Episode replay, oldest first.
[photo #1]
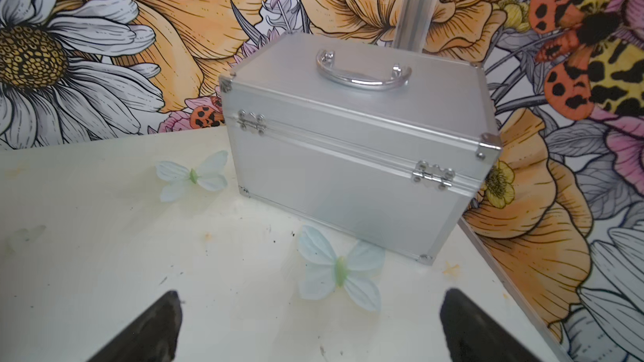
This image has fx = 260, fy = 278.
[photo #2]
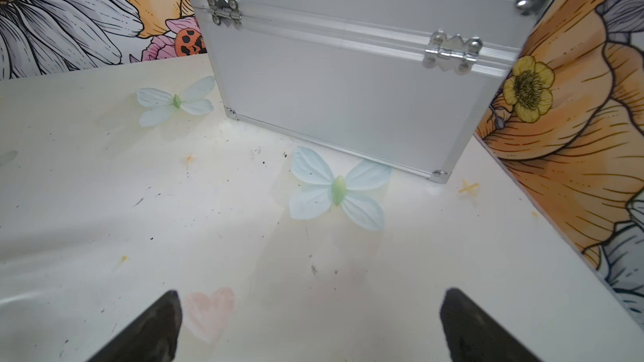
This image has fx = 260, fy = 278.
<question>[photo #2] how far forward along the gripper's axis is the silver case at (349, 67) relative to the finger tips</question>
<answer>about 0.160 m</answer>
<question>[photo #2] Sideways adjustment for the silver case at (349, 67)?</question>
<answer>0.029 m right</answer>
